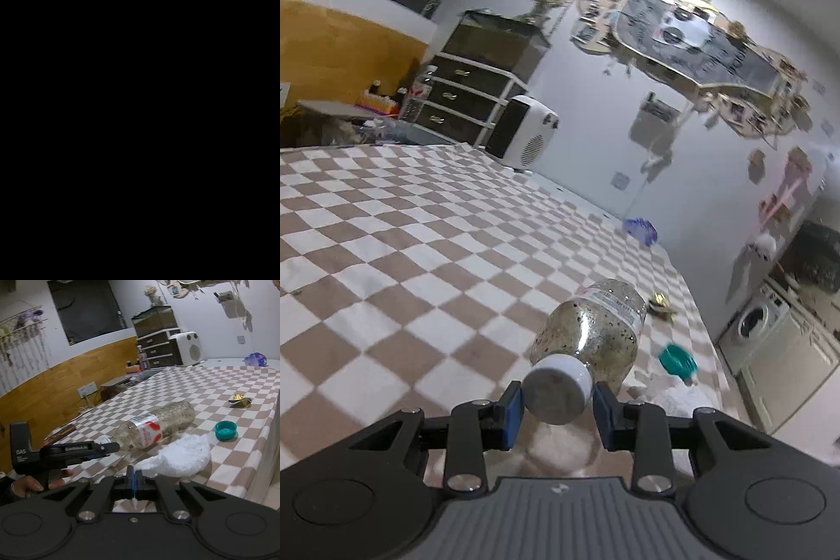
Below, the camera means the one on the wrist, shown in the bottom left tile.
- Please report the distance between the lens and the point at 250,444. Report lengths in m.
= 0.25
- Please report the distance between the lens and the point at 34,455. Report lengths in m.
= 0.19
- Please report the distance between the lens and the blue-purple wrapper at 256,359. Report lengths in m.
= 0.61
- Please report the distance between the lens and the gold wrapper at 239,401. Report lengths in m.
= 0.38
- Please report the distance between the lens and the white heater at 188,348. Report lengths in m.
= 0.93
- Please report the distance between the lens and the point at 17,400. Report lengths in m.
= 1.00
